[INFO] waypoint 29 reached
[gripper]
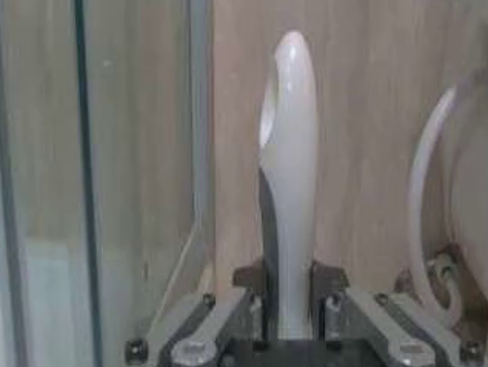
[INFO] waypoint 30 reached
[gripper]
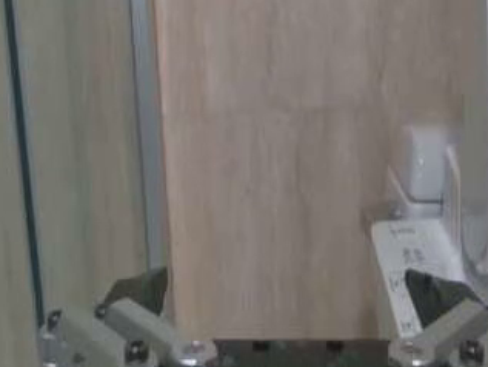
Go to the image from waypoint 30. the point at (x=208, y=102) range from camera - 83 centimetres
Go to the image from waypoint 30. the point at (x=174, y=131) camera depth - 84 centimetres
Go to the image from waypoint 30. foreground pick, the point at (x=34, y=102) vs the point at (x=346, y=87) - The point at (x=34, y=102)
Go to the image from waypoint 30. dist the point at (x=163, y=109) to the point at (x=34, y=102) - 38 centimetres
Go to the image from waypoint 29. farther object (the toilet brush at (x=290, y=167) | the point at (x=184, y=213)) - The point at (x=184, y=213)
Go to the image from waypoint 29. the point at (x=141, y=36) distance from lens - 60 centimetres
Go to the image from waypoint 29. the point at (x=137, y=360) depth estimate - 13 centimetres
